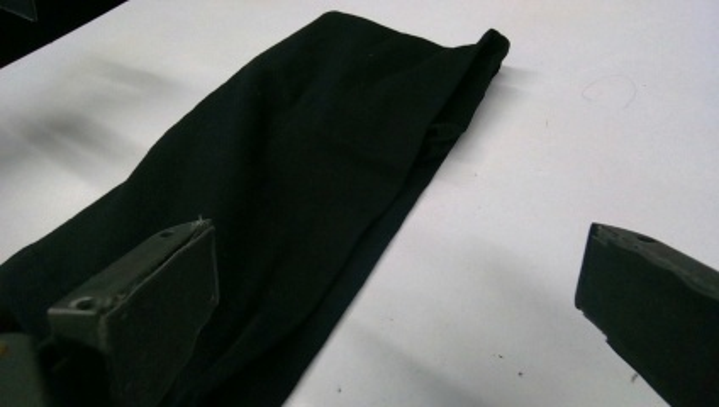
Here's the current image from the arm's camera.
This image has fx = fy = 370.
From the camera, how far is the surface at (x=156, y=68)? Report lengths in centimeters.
About 38.3 centimeters

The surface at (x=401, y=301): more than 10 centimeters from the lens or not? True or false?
True

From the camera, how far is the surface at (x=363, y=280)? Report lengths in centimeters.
About 18.1 centimeters

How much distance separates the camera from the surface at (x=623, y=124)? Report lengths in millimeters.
About 212 millimeters

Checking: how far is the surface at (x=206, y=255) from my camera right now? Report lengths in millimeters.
About 85 millimeters

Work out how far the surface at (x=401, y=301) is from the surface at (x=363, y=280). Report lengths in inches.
About 0.8 inches

